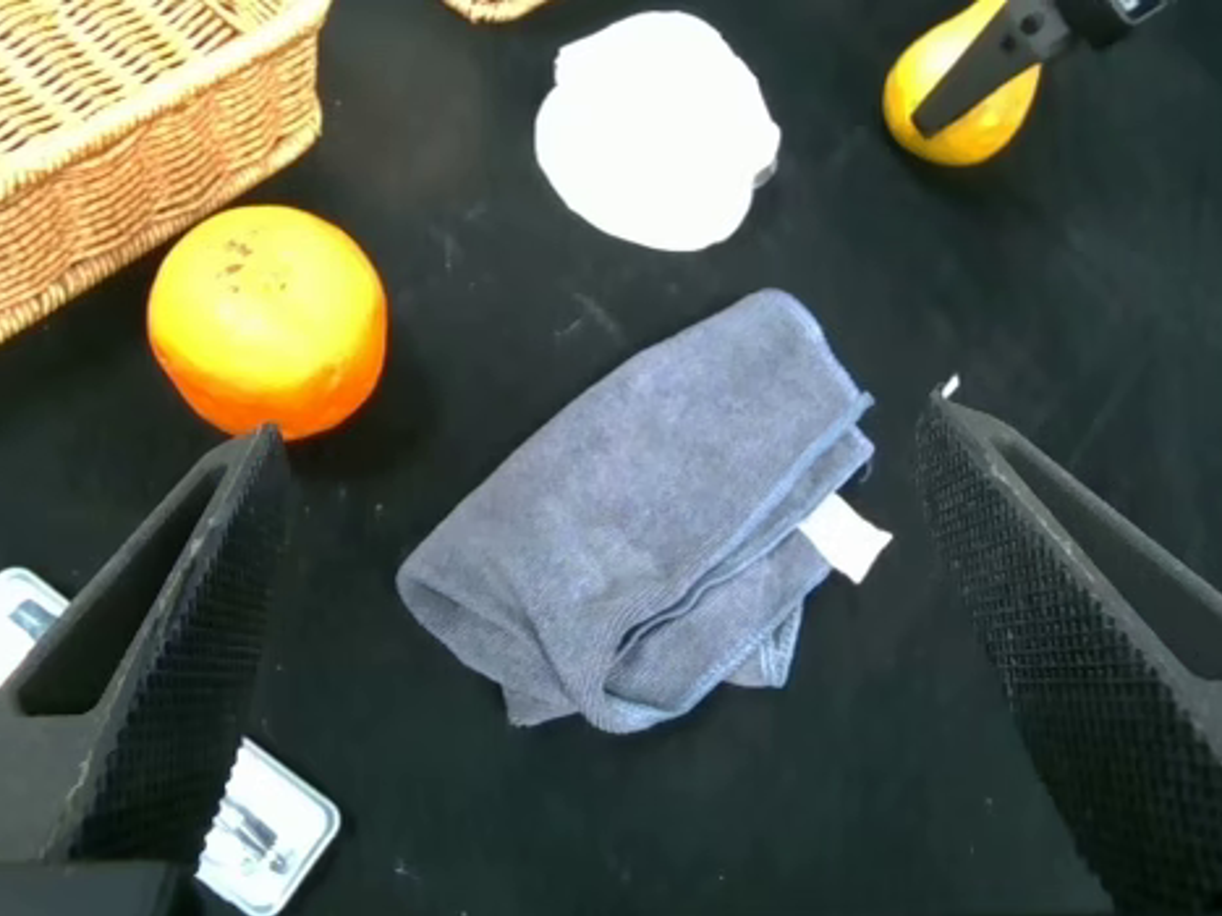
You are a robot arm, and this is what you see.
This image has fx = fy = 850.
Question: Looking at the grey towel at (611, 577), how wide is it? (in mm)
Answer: 120 millimetres.

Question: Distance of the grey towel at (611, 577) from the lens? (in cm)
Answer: 27 centimetres.

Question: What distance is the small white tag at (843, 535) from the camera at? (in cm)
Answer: 31 centimetres.

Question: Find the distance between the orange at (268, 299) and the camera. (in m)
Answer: 0.23 metres.

